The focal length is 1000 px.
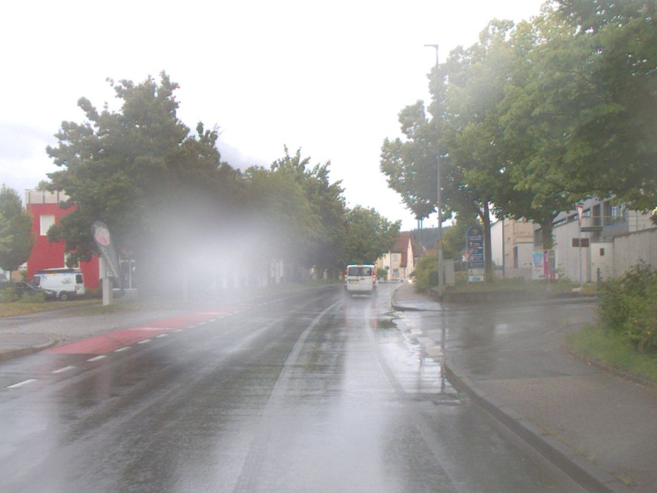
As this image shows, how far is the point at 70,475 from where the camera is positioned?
762 cm

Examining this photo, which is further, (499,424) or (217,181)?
(217,181)

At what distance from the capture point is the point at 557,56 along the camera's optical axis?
1542 centimetres

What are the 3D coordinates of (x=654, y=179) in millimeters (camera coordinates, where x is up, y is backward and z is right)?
(1226, -19325, 6262)

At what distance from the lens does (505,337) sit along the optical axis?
71.9 ft

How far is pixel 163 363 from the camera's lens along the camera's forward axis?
41391 millimetres

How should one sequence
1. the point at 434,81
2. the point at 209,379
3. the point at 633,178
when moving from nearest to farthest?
the point at 633,178, the point at 209,379, the point at 434,81

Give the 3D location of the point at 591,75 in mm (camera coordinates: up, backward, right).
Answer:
(2575, -15943, 4158)

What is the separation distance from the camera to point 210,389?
41519 millimetres

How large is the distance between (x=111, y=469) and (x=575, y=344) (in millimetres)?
10282

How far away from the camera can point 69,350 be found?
19.9 metres

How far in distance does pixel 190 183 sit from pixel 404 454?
3596 centimetres

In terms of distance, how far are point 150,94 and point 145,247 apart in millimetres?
6133

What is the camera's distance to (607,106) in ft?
50.3

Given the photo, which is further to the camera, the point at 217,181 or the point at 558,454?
the point at 217,181

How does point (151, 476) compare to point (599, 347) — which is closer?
point (151, 476)

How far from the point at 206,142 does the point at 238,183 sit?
2.43 metres

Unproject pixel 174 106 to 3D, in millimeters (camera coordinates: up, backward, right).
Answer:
(5774, -43721, -6682)

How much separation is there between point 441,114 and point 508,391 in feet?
108

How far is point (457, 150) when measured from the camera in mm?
39315

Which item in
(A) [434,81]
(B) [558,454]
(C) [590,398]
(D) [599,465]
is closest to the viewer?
(D) [599,465]

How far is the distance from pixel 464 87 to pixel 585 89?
2753cm

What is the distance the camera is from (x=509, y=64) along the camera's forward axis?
38.3 metres
